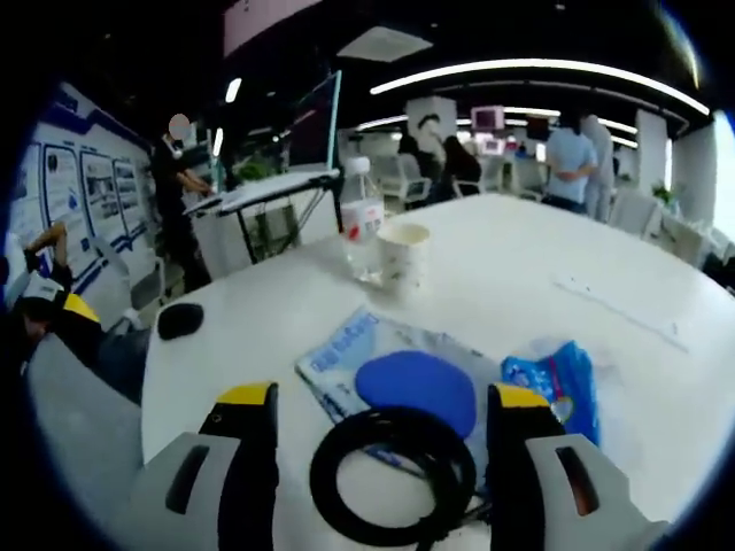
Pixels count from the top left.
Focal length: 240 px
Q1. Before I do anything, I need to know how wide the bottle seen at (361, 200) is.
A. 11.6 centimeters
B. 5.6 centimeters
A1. B

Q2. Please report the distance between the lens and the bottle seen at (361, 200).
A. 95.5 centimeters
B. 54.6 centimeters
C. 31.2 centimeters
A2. C

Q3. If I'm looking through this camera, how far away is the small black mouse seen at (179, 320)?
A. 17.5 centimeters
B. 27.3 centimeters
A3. B

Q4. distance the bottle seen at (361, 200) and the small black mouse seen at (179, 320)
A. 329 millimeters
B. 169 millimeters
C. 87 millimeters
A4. A

